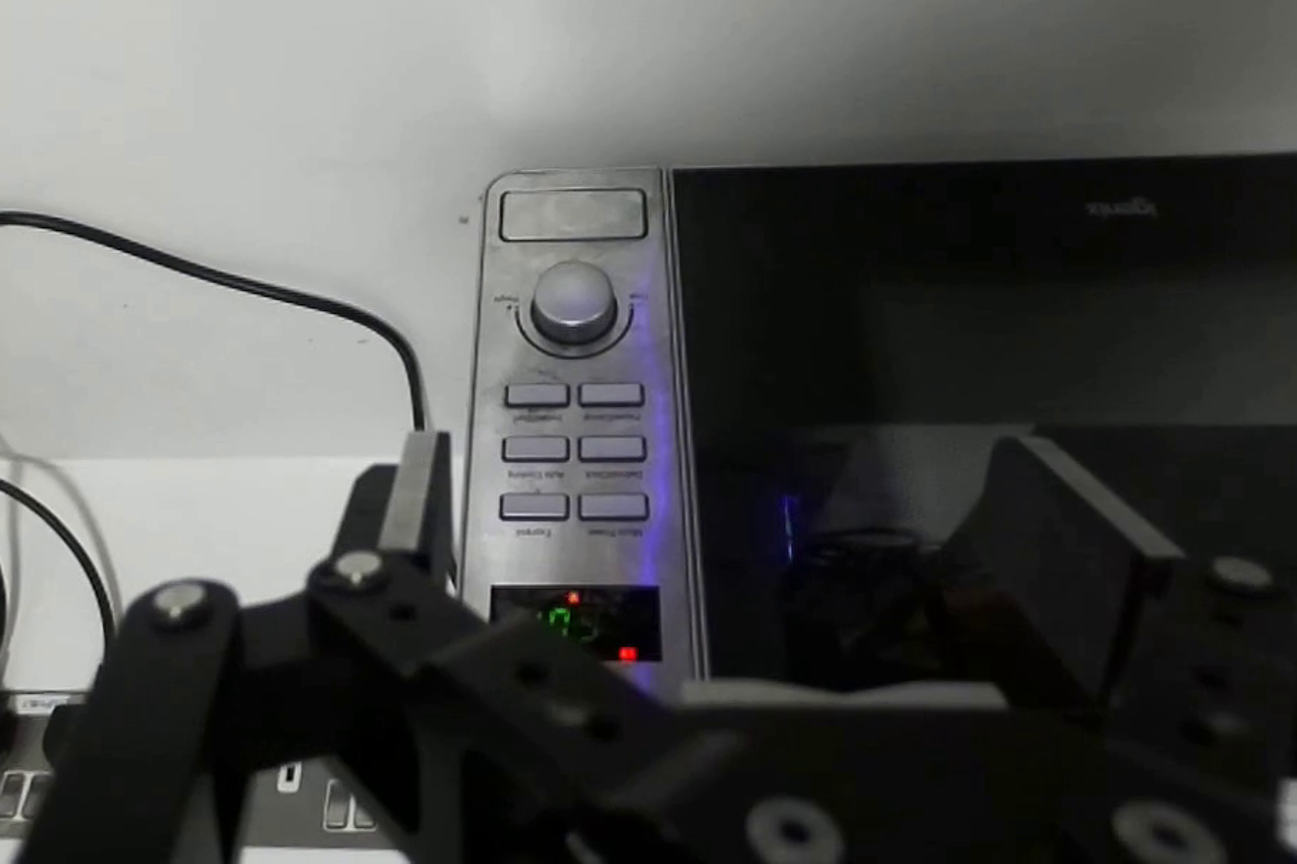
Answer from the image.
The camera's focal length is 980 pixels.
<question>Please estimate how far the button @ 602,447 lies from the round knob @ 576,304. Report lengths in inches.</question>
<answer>They're about 2.2 inches apart.</answer>
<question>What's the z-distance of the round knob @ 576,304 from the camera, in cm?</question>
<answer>Maybe 36.5 centimetres.</answer>
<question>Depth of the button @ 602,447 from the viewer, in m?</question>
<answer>About 0.343 metres from the camera.</answer>
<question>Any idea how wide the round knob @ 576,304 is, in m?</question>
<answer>I'd say 0.030 metres.</answer>
